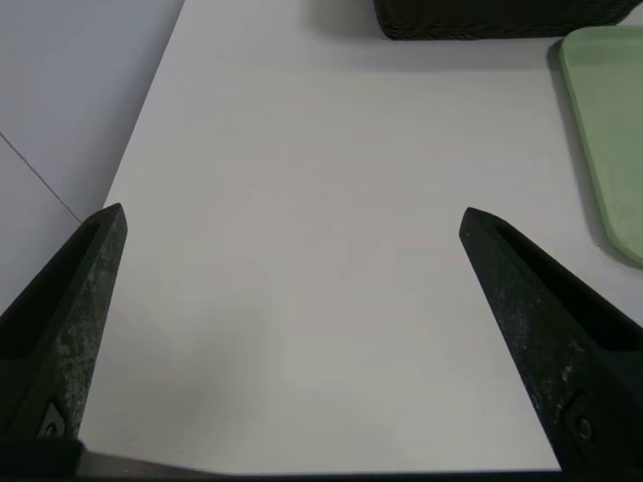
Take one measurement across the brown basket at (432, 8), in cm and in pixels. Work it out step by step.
Real span ≈ 23.3 cm
Edges: (375, 8), (632, 8)
Apparent span = 632 − 375 = 257 px
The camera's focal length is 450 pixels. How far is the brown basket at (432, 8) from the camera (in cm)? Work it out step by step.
Depth = focal length × real span ÷ apparent span = 450 × 23.3 ÷ 257 = 40.8 cm
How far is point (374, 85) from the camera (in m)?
0.46
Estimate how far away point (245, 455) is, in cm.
29.8
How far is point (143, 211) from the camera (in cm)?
41.9
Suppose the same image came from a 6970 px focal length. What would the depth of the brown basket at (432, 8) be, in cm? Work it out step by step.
Depth = focal length × real span ÷ apparent span = 6970 × 23.3 ÷ 257 = 631.9 cm
